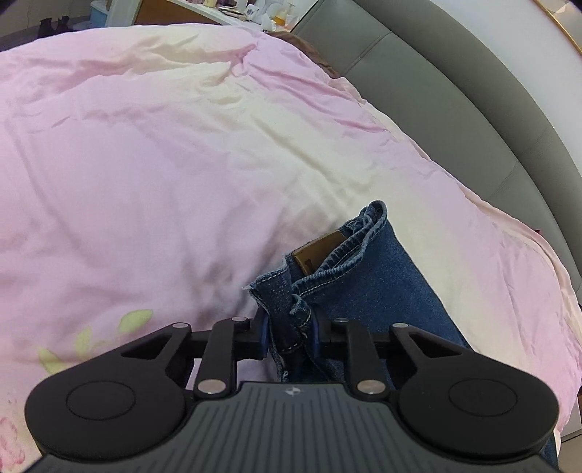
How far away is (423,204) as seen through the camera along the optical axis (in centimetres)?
49.4

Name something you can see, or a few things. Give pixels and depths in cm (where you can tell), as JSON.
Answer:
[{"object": "pants", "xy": [367, 269]}, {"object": "bed", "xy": [163, 163], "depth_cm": 24.1}]

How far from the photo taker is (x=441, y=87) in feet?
2.389

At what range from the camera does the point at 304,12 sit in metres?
0.885

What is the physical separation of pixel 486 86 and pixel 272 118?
0.861m

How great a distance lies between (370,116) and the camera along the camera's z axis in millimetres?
621

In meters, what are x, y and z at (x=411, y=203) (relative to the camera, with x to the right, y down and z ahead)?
(0.221, -0.068, 0.469)

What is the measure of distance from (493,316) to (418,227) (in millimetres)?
242

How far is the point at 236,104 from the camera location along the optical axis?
36.5 centimetres

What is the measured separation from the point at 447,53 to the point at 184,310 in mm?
1082

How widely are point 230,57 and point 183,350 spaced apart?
523 millimetres

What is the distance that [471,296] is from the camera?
1.326 feet

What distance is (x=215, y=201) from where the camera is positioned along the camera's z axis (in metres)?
0.252

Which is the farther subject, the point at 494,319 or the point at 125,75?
the point at 494,319

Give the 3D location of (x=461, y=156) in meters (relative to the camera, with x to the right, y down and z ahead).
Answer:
(0.577, -0.287, 0.763)

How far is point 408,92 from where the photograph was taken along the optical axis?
2.514ft

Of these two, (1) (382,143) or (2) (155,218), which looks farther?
(1) (382,143)

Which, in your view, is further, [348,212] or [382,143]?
[382,143]
